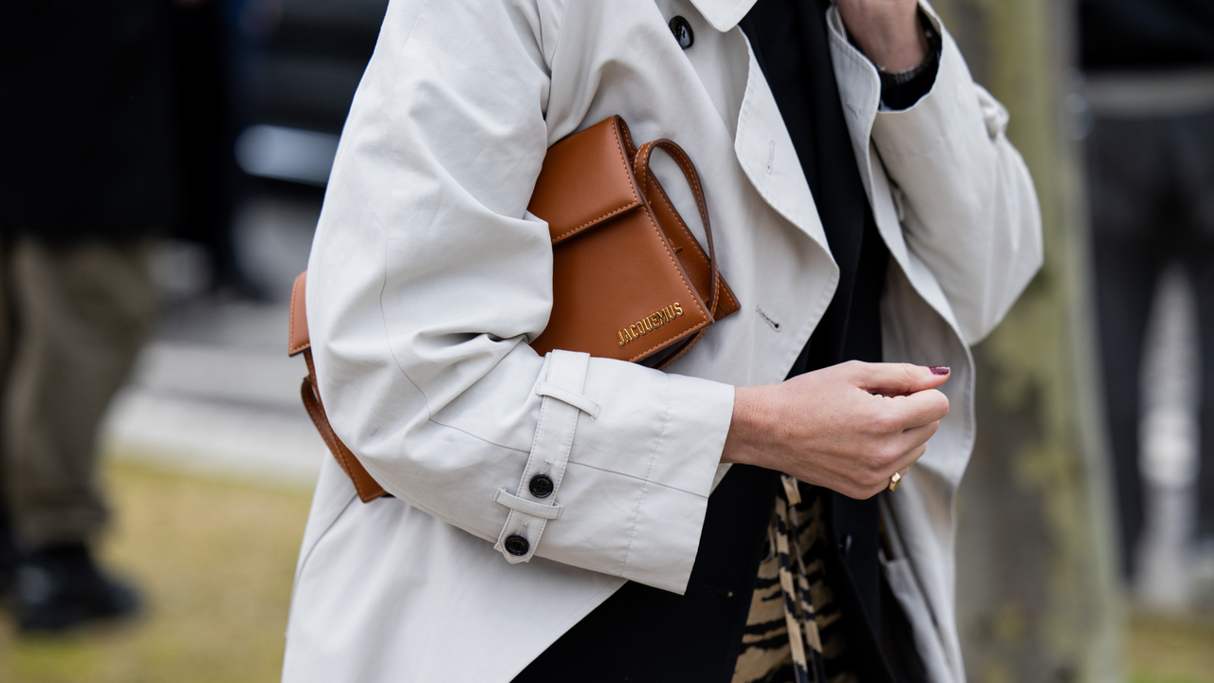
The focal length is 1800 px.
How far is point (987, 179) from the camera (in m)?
1.223
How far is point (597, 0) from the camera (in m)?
1.064
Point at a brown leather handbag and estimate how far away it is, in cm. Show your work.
Pixel: (595, 267)
Edges: (315, 423), (705, 204)
Size in the image = √((705 - 315)² + (423 - 204)²) = 447 px
Physical size ≈ 26.9 cm
Distance from the camera = focal length · physical size / size in the image = 1800 · 26.9 / 447 = 108.3 cm
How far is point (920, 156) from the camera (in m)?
1.183
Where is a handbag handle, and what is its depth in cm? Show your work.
Pixel: (703, 216)
Edges: (662, 138), (703, 336)
Size in the image = √((703 - 662)² + (336 - 138)²) = 202 px
Physical size ≈ 12.1 cm
Distance from the camera = focal length · physical size / size in the image = 1800 · 12.1 / 202 = 107.8 cm
